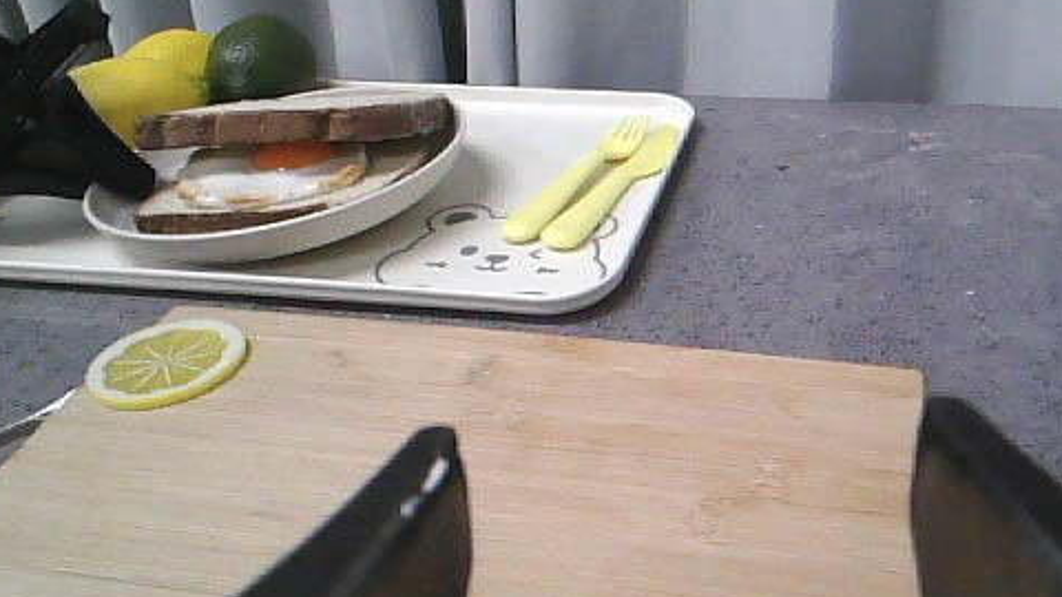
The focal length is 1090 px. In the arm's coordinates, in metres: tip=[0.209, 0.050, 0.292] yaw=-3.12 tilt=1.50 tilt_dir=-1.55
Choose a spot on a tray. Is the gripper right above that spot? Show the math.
Tray: at (441, 255)
Going straight down, the gripper lands: below the image
Offset right in the image ~ -0.136 m
Offset up in the image ~ 0.394 m
Image right, in the arm's axes = (cos(yaw), sin(yaw)) = (cos(-3.12), sin(-3.12)) = (-1.000, -0.022)
Image up, in the arm's axes = (-sin(yaw), cos(yaw)) = (0.022, -1.000)
Move = offset right * image right + offset up * image up = -0.136 * (-1.000, -0.022) + 0.394 * (0.022, -1.000) = (0.145, -0.391) m
Target = tip + move = (0.209, 0.050) + (0.145, -0.391) = (0.354, -0.341) m
Distance to move = sqrt(0.145**2 + (-0.391)**2) = 0.417 m
Lined up (within 0.02 m)? 0.417 >= 0.02, so no
